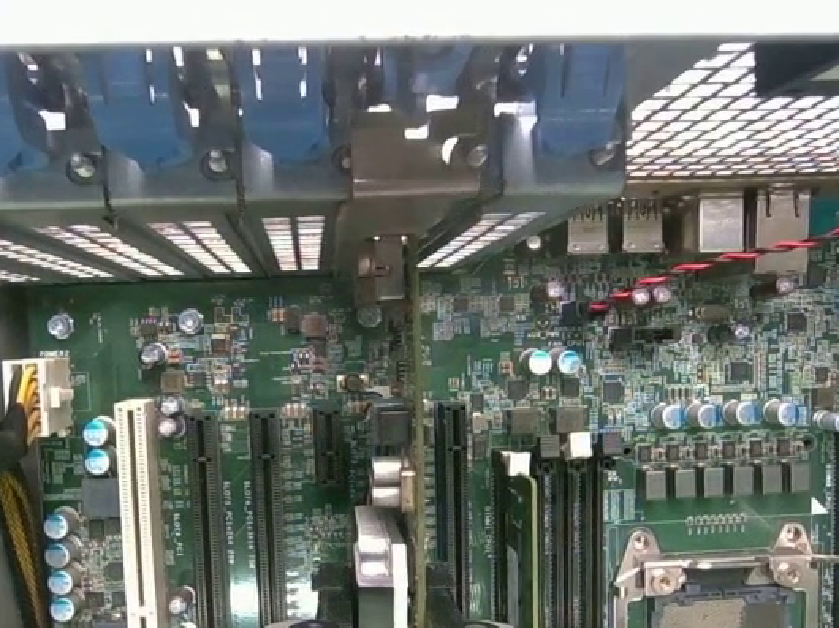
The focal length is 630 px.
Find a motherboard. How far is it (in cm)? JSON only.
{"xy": [630, 475], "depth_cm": 21.7}
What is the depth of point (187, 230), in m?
0.12
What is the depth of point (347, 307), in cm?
21.0
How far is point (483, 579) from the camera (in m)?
0.22
